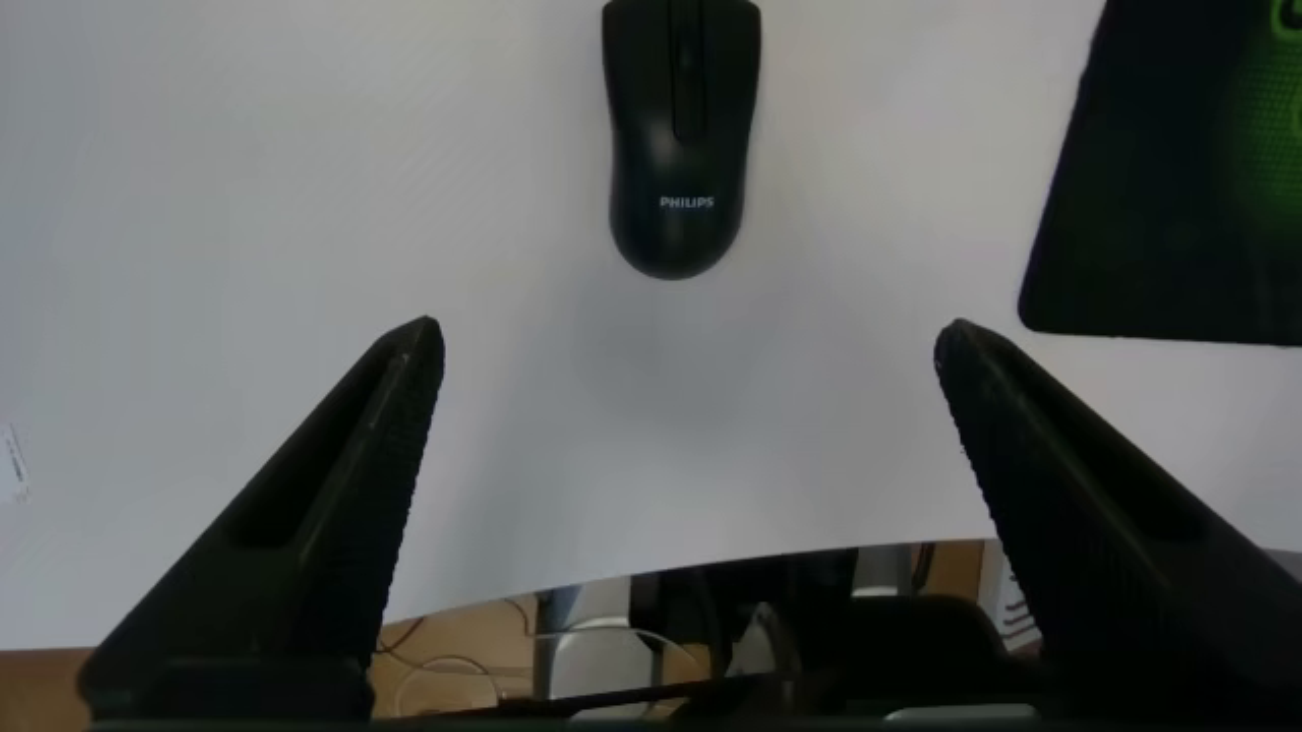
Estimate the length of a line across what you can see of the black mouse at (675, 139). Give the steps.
Physical span ≈ 6.6 cm
Edge pixels: (615, 139), (747, 139)
Apparent span = 747 - 615 = 132 px
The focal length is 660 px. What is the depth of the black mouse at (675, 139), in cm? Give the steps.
Depth = focal length × physical span / apparent span = 660 × 6.6 / 132 = 33.0 cm
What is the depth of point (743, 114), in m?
0.326
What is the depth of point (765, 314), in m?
0.377
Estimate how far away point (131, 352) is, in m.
0.324
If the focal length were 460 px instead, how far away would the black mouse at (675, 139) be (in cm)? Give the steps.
Depth = focal length × physical span / apparent span = 460 × 6.6 / 132 = 23.0 cm
